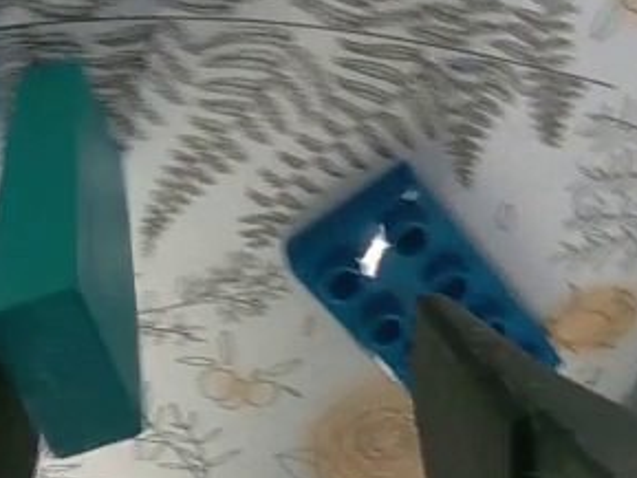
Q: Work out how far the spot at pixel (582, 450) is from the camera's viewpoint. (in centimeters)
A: approx. 8.7 cm
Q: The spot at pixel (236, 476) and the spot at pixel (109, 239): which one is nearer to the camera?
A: the spot at pixel (109, 239)
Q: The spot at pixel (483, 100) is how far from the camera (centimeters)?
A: approx. 19.0 cm
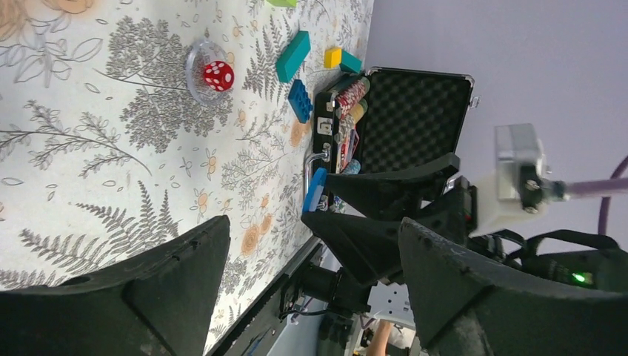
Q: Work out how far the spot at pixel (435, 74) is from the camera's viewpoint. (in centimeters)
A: approx. 63.0 cm
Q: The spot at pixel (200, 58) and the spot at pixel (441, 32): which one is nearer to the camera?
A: the spot at pixel (200, 58)
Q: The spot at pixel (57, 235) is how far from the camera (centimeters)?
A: approx. 17.9 cm
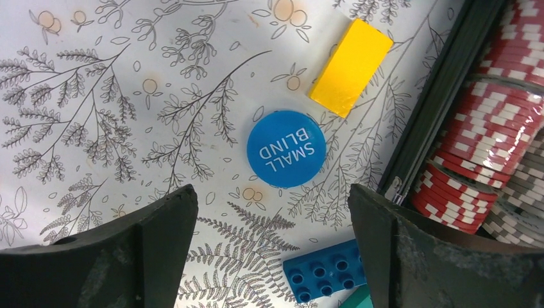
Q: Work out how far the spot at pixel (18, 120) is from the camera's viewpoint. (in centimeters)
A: approx. 18.0 cm
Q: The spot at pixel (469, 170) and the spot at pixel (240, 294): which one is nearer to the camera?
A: the spot at pixel (469, 170)
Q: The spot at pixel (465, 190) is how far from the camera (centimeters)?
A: approx. 13.8 cm
